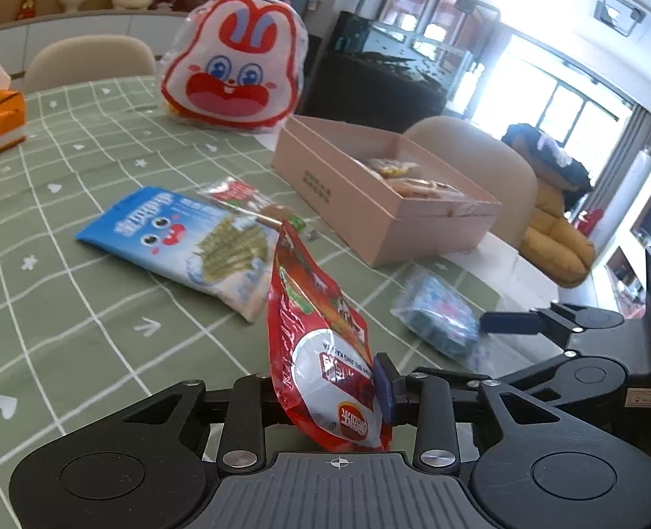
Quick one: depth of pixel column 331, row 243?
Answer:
Approximately 0.30 m.
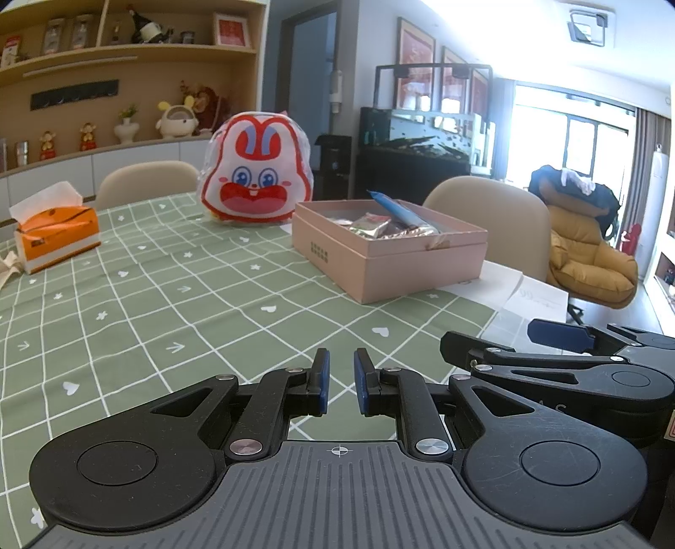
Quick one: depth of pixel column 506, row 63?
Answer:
Approximately 3.20 m.
